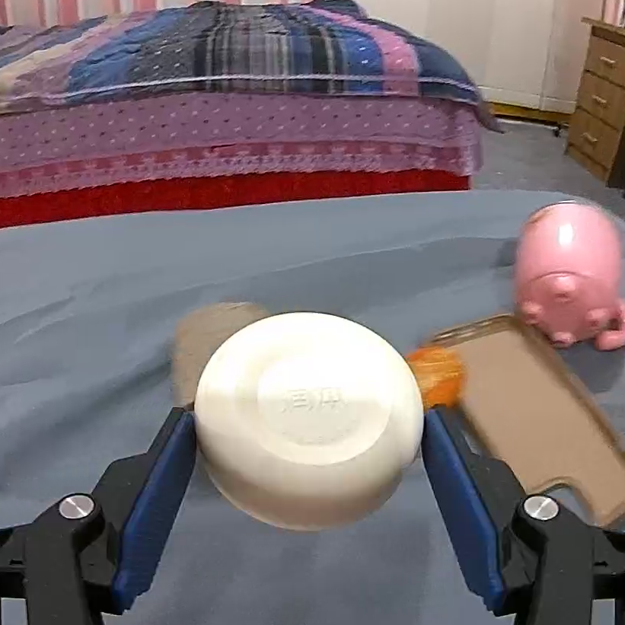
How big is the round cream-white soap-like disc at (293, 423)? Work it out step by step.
True size ≈ 5.6 cm
Edge pixels: (197, 439), (421, 402)
Size in the image = √((421 - 197)² + (439 - 402)²) = 227 px
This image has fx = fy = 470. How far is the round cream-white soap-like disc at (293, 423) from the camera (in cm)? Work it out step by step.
Depth = focal length × true size / size in the image = 470 × 5.6 / 227 = 11.6 cm
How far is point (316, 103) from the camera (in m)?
1.00
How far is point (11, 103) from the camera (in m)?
0.90
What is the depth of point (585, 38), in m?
2.11
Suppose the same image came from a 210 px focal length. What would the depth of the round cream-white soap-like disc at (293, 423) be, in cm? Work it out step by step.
Depth = focal length × true size / size in the image = 210 × 5.6 / 227 = 5.2 cm
